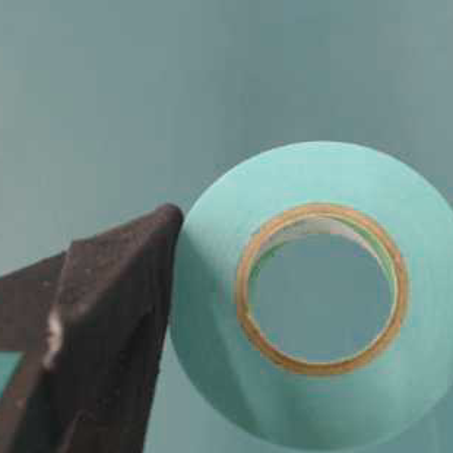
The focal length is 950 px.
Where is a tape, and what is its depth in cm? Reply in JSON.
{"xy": [298, 190], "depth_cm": 16.6}
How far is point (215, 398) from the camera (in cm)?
15.5
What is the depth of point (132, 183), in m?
0.287
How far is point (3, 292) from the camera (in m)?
0.108
